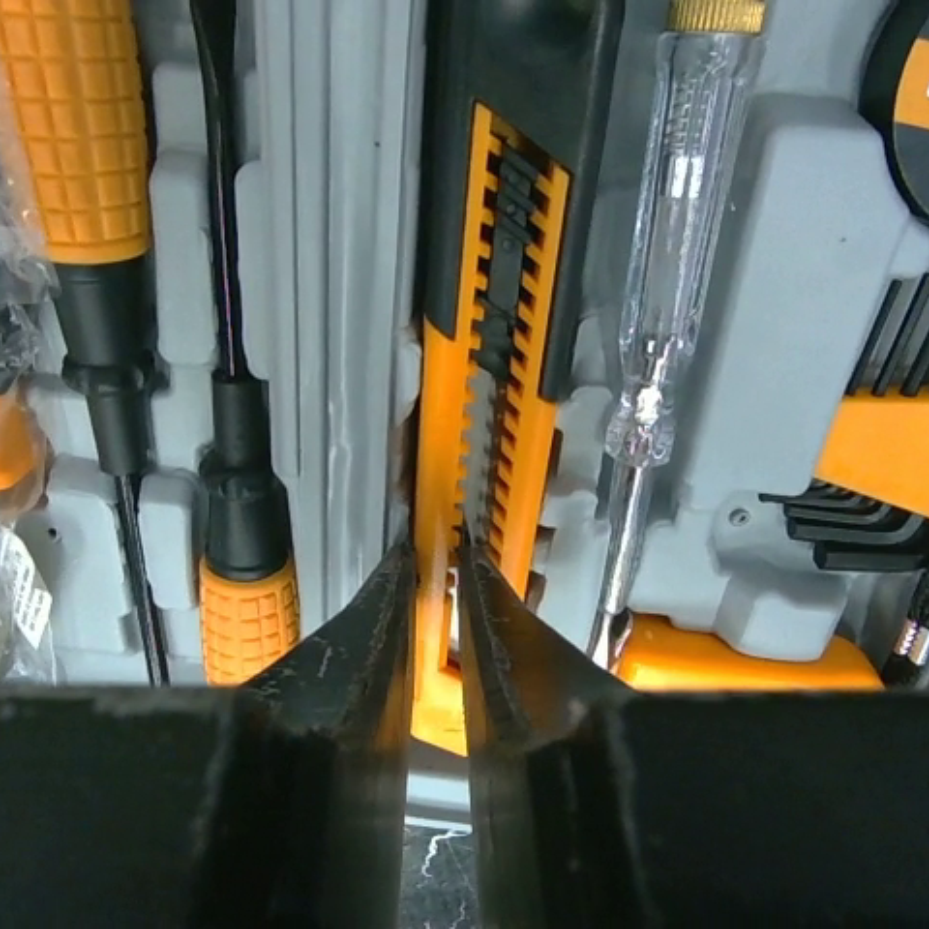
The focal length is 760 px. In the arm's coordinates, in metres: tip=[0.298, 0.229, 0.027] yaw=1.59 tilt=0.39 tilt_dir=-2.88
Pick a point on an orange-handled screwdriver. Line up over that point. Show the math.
Orange-handled screwdriver: pixel (248, 589)
Spot straight below the gripper: (438, 571)
Gap right in the image ≈ -0.039 m
Gap up in the image ≈ -0.006 m
Image right, in the arm's axes = (cos(yaw), sin(yaw)) = (cos(1.59), sin(1.59)) = (-0.019, 1.000)
Image up, in the arm's axes = (-sin(yaw), cos(yaw)) = (-1.000, -0.019)
Move = gap right × image right + gap up × image up = -0.039 × (-0.019, 1.000) + (-0.006) × (-1.000, -0.019) = (0.007, -0.039) m
Goal = tip + move = (0.298, 0.229) + (0.007, -0.039) = (0.305, 0.190) m
Length of the move = √(0.007² + (-0.039)²) = 0.040 m
Lined up already (within 0.02 m)? 0.040 ≥ 0.02, so no
